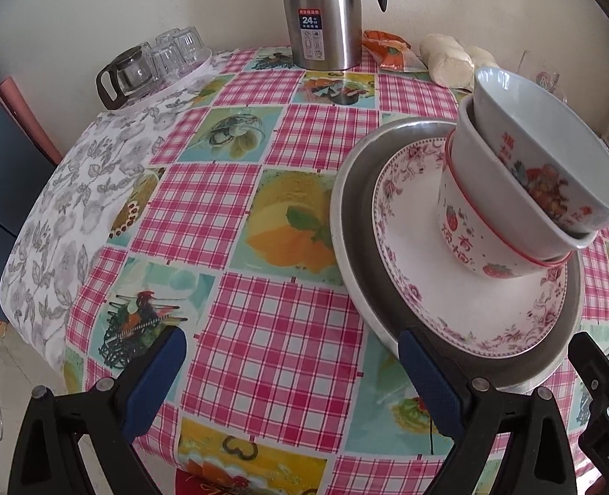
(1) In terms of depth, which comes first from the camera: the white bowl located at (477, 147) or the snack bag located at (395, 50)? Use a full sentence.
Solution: Out of the white bowl located at (477, 147) and the snack bag located at (395, 50), closest to the camera is the white bowl.
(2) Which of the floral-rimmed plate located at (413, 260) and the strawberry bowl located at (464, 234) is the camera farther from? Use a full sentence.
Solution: As for the floral-rimmed plate located at (413, 260) and the strawberry bowl located at (464, 234), the farther away is the floral-rimmed plate.
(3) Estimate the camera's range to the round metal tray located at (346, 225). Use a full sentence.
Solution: The round metal tray located at (346, 225) sits 162 millimetres from the camera.
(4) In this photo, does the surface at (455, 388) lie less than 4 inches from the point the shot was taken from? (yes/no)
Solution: Yes
